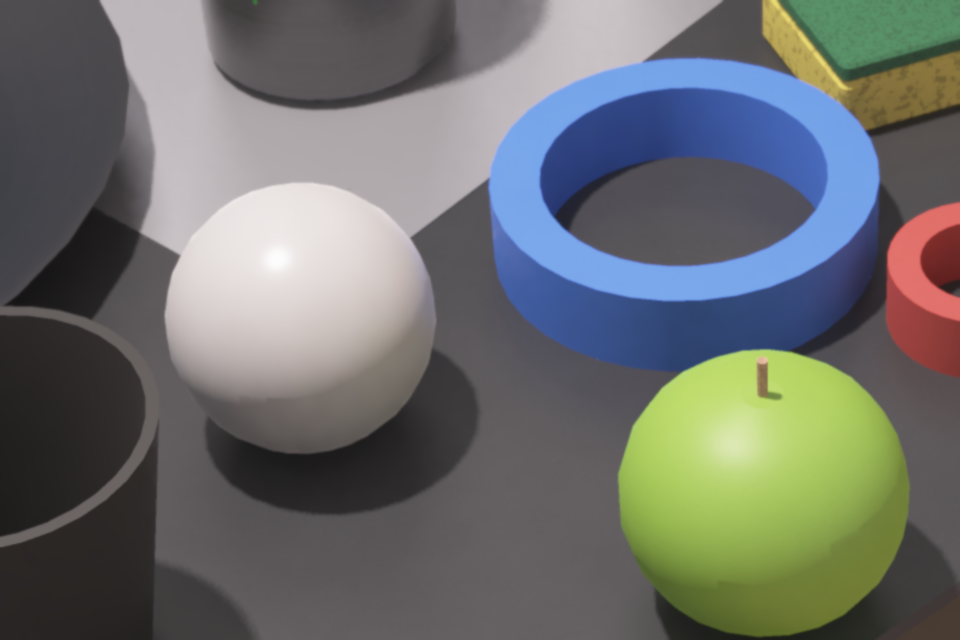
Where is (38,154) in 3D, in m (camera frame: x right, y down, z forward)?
(-0.122, -0.046, 0.843)

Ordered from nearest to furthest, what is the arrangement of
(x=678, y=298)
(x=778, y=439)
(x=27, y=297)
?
(x=778, y=439)
(x=678, y=298)
(x=27, y=297)

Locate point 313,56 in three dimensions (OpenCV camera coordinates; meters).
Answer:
(-0.047, -0.074, 0.861)

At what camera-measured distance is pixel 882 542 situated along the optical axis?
0.682 meters

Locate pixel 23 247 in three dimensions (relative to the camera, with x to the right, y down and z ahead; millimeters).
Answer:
(-120, -19, 804)

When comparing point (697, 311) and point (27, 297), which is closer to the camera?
point (697, 311)

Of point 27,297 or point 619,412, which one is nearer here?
point 619,412

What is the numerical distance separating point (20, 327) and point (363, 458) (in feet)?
0.347

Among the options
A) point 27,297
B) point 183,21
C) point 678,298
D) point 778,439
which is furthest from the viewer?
point 183,21

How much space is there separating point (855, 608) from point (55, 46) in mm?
301

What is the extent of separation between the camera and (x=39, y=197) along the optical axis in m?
0.824

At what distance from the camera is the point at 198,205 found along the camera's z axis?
845mm

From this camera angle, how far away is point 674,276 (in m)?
0.772

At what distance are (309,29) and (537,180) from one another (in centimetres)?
9.2

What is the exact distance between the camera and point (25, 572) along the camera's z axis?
649 millimetres

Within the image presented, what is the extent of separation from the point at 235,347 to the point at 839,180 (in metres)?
0.174

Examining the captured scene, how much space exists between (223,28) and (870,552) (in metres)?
0.283

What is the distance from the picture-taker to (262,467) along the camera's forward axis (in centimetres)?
76.4

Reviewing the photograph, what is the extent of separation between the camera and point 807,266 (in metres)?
0.772

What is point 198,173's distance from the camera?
0.855m

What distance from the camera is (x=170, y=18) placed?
91.4cm

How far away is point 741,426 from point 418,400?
127 mm

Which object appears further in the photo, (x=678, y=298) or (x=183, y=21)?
(x=183, y=21)
